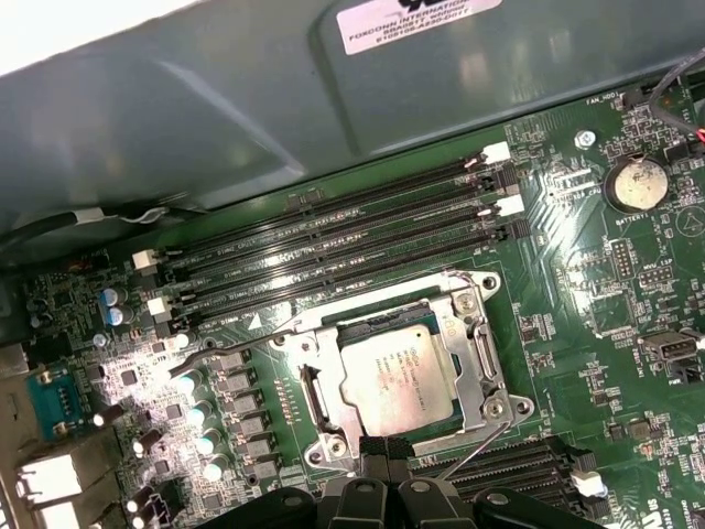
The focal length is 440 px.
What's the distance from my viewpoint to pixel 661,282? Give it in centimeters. 17.8 cm
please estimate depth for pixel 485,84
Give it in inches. 5.1 in
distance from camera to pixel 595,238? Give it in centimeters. 17.9 cm
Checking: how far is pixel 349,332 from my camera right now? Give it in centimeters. 18.7 cm
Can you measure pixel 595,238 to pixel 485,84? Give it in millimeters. 90 mm
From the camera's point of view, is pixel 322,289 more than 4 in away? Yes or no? Yes
